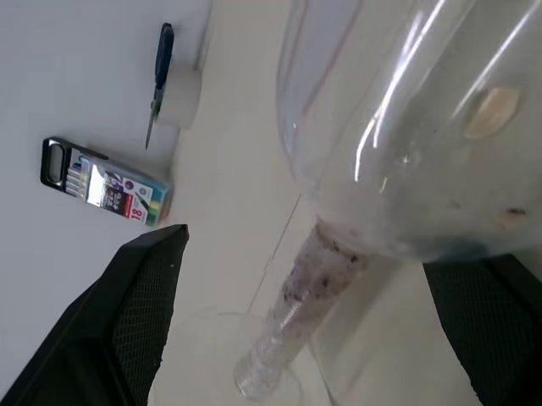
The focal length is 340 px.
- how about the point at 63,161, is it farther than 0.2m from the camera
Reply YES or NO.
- YES
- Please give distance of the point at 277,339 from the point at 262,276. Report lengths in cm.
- 9.1cm
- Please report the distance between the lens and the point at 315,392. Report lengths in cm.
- 14.3cm
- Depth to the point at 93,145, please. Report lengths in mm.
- 537mm
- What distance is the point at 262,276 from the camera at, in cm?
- 21.2cm
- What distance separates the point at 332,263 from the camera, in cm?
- 9.2cm
